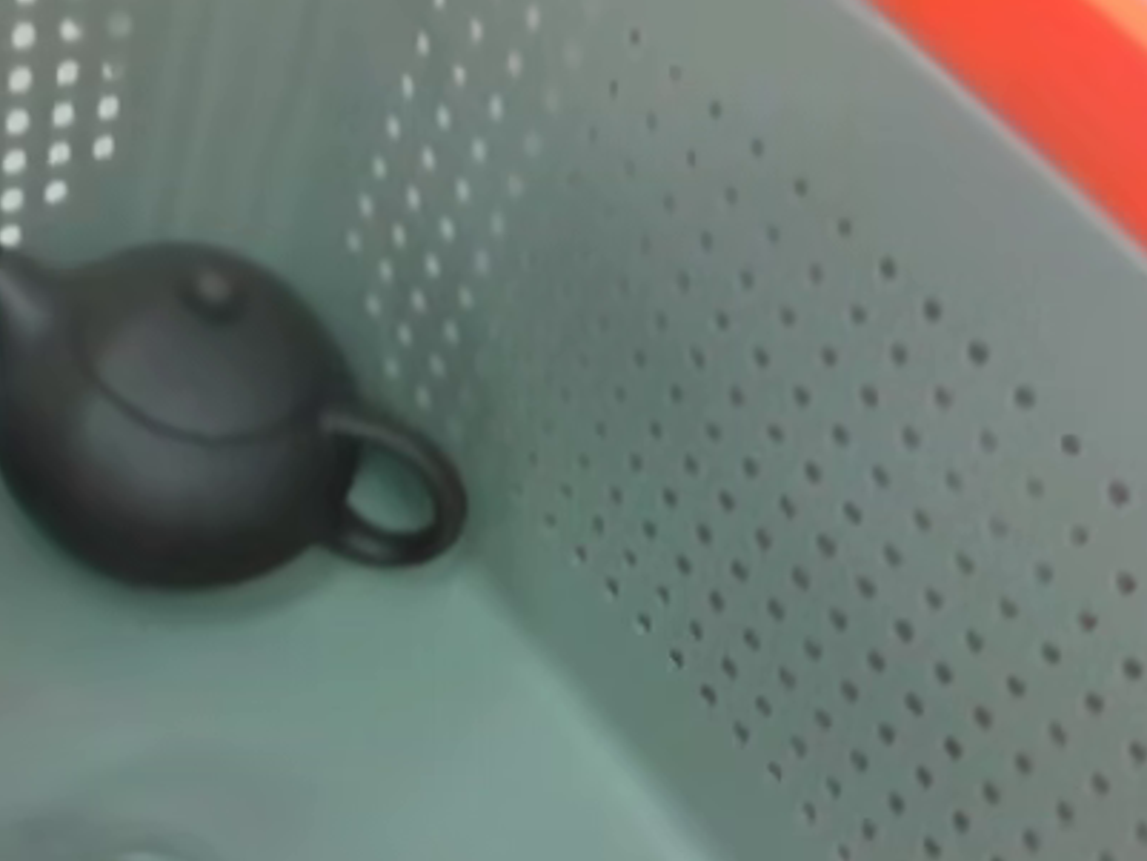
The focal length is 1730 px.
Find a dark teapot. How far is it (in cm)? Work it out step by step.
Pixel: (178, 427)
Edges: (214, 248), (225, 583)
Apparent size = √((225 - 214)² + (583 - 248)²) = 335 px
True size ≈ 7.3 cm
Depth = focal length × true size / apparent size = 1730 × 7.3 / 335 = 37.7 cm
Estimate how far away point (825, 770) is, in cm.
33.7
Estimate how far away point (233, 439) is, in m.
0.35
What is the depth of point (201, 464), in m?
0.35
